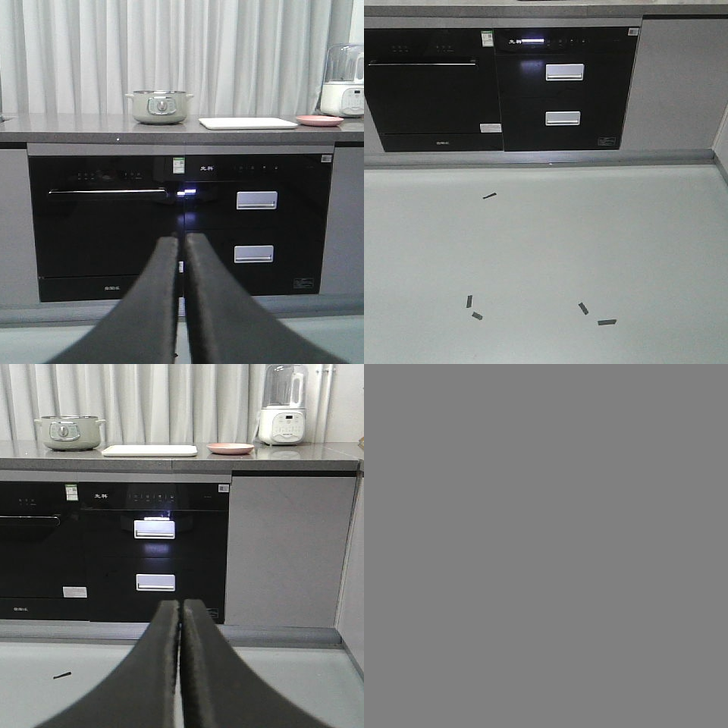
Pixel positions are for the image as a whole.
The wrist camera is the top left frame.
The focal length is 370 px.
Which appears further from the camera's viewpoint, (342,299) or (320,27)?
(320,27)

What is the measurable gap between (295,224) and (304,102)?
31.17 inches

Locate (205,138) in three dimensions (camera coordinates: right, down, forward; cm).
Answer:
(8.6, -16.4, 140.0)

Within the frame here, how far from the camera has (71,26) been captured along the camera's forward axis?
1.855 metres

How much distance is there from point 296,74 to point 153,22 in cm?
79.7

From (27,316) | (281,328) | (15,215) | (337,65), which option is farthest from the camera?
(337,65)

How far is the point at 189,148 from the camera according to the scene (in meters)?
1.415

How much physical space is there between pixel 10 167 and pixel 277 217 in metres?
1.044

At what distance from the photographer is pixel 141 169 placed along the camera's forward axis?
1423 mm

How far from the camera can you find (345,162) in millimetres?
1476

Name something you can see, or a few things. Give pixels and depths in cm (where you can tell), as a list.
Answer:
- pink plate [320,120]: 154.5 cm
- oven [104,220]: 146.4 cm
- grey desk [97,120]
- white blender [346,79]: 187.9 cm
- lidded pot [158,106]: 151.2 cm
- tray [248,123]

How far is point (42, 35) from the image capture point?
6.130 feet

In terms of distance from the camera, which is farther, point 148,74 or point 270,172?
point 148,74

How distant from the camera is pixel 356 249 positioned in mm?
1592

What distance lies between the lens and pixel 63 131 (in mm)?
1363

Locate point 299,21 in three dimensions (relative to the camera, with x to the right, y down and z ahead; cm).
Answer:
(60.1, -82.4, 190.4)

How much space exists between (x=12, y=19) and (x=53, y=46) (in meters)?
0.227

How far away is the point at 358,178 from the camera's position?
1.499m
